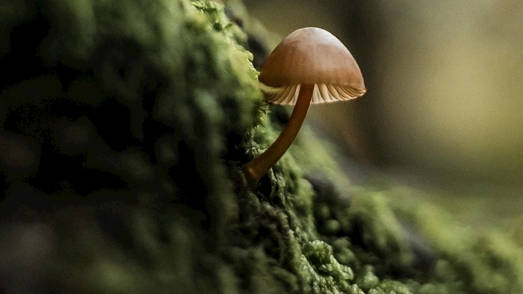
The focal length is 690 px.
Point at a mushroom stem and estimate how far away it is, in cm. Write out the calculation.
Position in the image: (281, 140)
Opposite edges: (249, 184), (313, 85)
Apparent size = √((313 - 249)² + (184 - 85)²) = 118 px
Physical size ≈ 2.2 cm
Depth = focal length · physical size / apparent size = 690 · 2.2 / 118 = 12.9 cm
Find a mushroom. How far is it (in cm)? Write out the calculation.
Position in the image: (304, 86)
Opposite edges: (247, 181), (333, 36)
Apparent size = √((333 - 247)² + (181 - 36)²) = 169 px
Physical size ≈ 3.1 cm
Depth = focal length · physical size / apparent size = 690 · 3.1 / 169 = 12.7 cm
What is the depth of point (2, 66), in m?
0.104
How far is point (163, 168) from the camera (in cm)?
11.0
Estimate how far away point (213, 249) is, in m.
0.110
